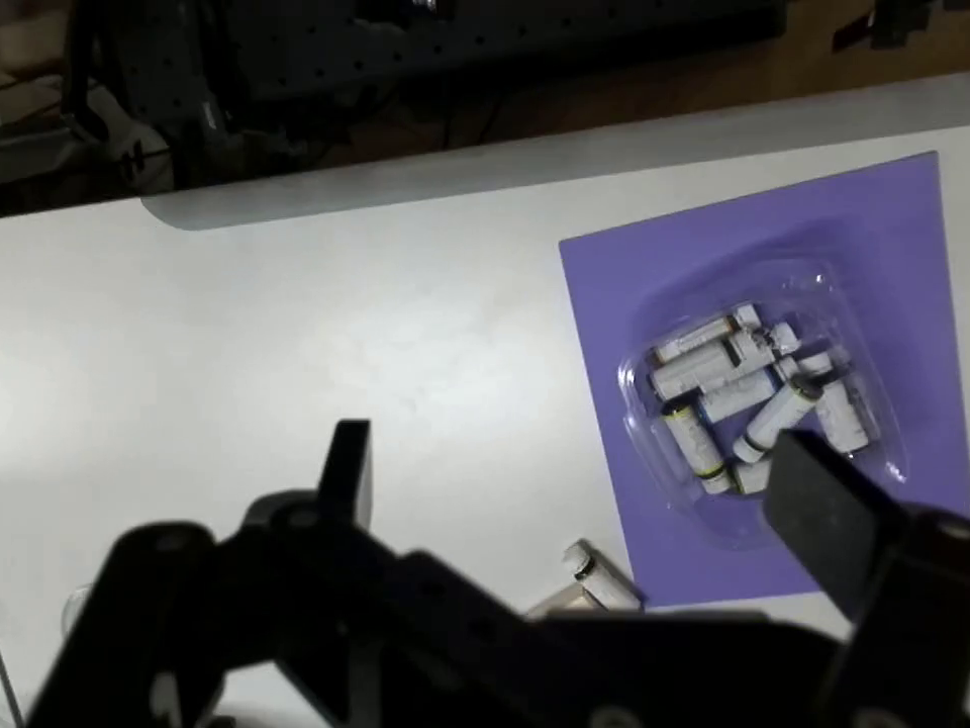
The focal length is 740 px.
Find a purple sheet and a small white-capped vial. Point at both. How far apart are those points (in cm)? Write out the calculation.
Purple sheet: pixel (860, 215), depth: about 52.9 cm
Small white-capped vial: pixel (752, 390), depth: about 55.3 cm
Gap in the image plane: about 14.2 cm
Depth gap = 55.3 - 52.9 = 2.4 cm
Distance = sqrt(gap in the image plane^2 + depth gap^2) = sqrt(14.2^2 + 2.4^2) = 14.4 cm
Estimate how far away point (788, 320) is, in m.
0.551
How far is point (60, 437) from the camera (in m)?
0.738
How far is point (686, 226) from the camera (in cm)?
55.7
